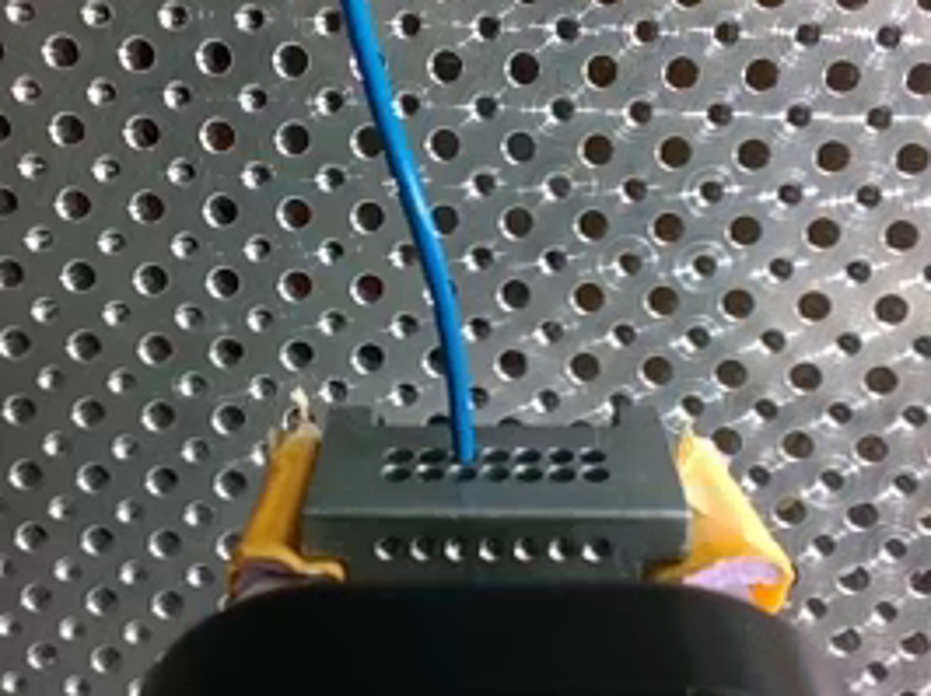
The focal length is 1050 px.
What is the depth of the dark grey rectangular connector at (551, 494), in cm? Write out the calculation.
Real size ≈ 4.0 cm
Endpoints: (309, 494), (684, 494)
Size in pixels = 684 - 309 = 375 px
Depth = focal length × real size / size in pixels = 1050 × 4.0 / 375 = 11.2 cm
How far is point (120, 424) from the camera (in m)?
0.303
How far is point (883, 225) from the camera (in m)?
0.276
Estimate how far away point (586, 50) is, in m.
0.268
